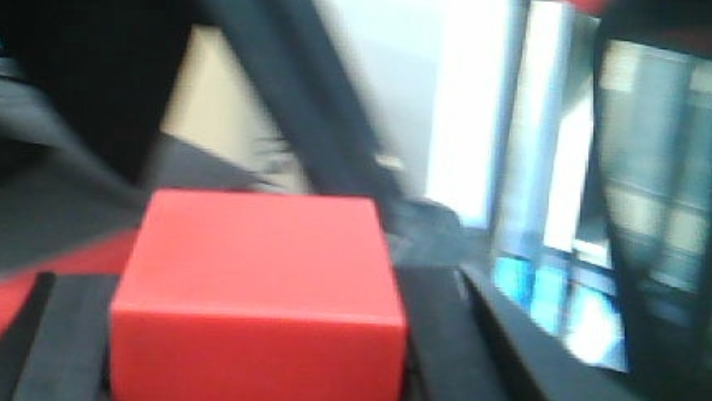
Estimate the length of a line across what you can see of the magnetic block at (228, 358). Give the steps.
True size ≈ 3.1 cm
Endpoints: (111, 358), (402, 358)
Apparent size = 402 − 111 = 291 px
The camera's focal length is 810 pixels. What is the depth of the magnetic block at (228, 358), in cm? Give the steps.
Depth = focal length × true size ÷ apparent size = 810 × 3.1 ÷ 291 = 8.6 cm
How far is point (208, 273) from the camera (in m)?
0.094
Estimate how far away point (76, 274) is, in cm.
10.1
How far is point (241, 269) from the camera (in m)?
0.095
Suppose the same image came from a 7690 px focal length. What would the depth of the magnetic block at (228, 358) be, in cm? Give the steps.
Depth = focal length × true size ÷ apparent size = 7690 × 3.1 ÷ 291 = 81.9 cm
